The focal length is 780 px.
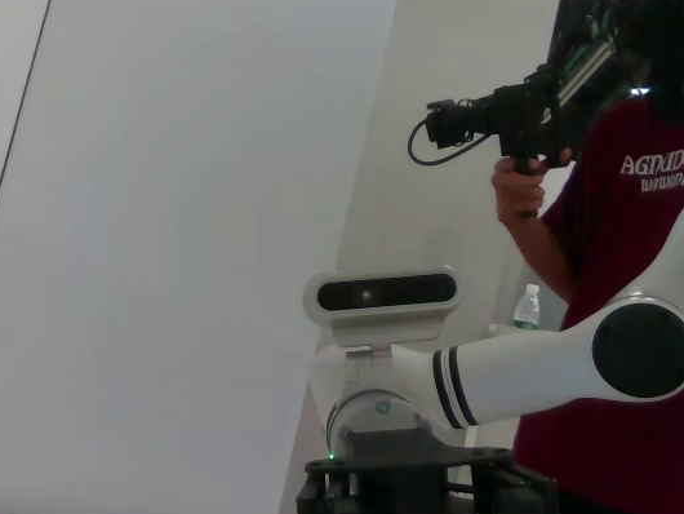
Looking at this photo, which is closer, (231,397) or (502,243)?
(231,397)

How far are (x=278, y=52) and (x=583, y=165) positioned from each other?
0.53 meters

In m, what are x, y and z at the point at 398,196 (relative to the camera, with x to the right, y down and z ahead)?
(0.144, -0.155, 2.030)

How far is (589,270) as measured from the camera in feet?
3.82

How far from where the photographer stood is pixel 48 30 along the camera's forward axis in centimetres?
90.3

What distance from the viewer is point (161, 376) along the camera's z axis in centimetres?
89.6

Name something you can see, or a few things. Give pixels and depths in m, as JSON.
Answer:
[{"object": "dark red shirt", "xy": [649, 220], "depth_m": 1.096}]

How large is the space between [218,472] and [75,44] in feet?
1.71

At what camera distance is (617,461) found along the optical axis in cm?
104.7

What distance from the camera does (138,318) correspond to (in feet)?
2.94

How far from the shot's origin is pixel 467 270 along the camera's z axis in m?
2.04

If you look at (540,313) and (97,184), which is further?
(540,313)

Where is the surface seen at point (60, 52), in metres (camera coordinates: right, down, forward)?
(-0.328, -0.238, 0.903)

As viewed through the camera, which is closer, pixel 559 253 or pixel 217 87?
pixel 217 87

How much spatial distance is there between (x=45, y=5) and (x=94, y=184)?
216 millimetres

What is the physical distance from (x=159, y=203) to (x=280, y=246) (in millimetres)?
150

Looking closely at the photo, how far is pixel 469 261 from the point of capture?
204.3cm

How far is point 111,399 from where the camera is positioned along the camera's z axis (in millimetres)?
885
